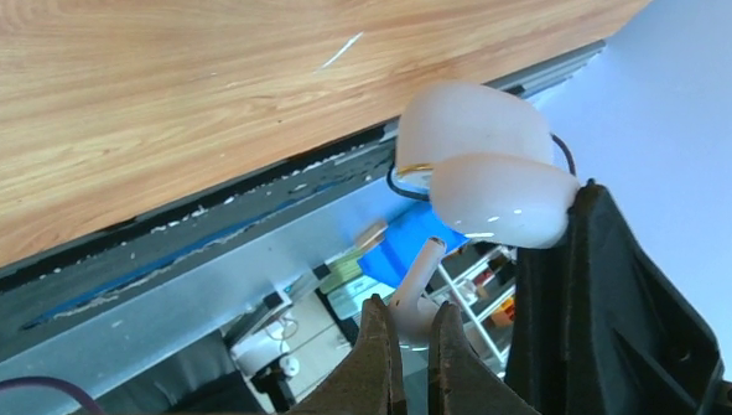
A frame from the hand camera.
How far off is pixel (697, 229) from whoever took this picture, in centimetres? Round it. around 74 cm
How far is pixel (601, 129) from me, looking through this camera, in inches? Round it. around 31 in
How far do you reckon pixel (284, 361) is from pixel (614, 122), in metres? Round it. around 0.83 m
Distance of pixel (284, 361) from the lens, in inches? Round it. around 47 in
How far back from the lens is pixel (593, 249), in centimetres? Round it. around 14 cm
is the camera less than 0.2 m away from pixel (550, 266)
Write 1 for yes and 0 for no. 1
